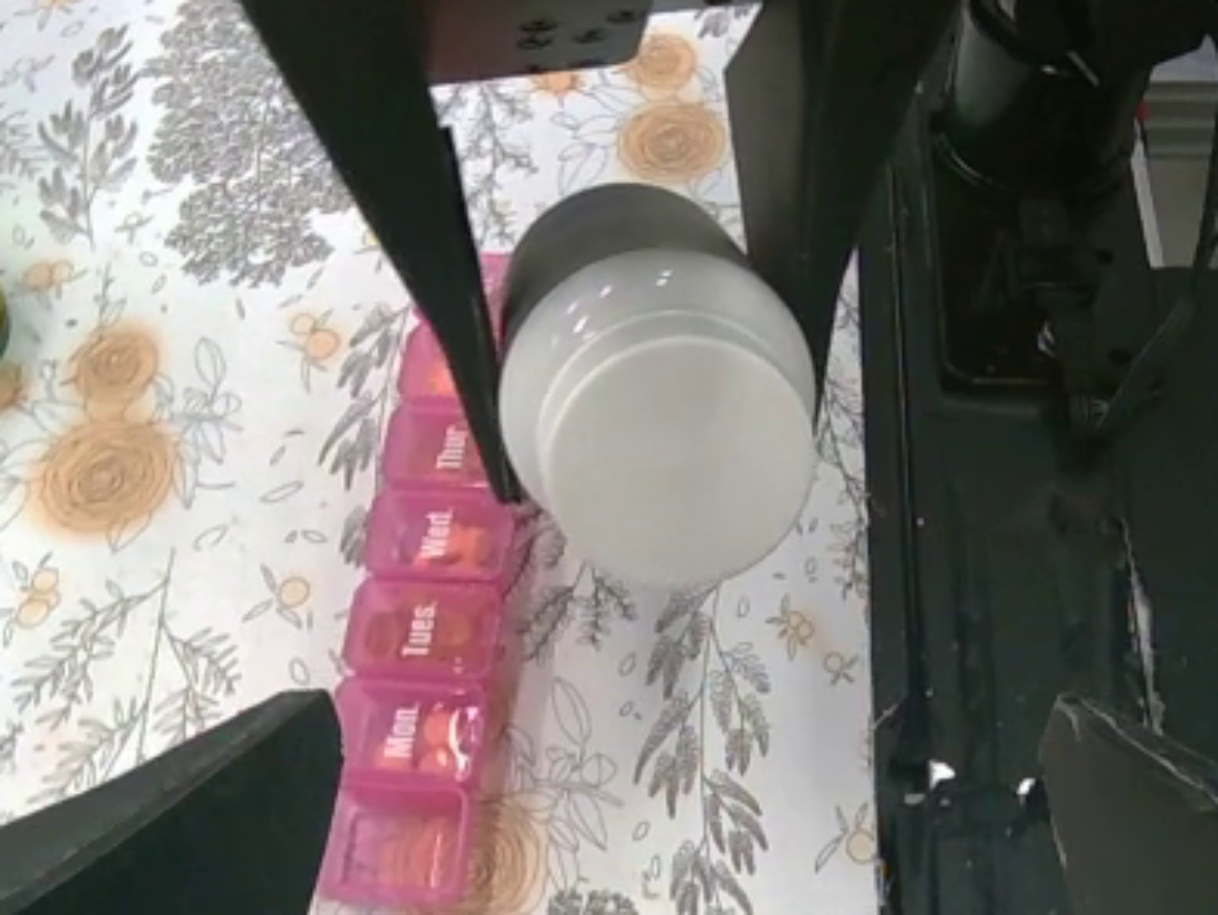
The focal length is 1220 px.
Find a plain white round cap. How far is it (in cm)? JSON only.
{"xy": [655, 379], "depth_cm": 16.4}
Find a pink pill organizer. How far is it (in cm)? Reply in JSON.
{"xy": [423, 699], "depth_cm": 31.4}
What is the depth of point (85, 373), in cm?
39.1
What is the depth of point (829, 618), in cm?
34.7
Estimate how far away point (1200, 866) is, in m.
0.105
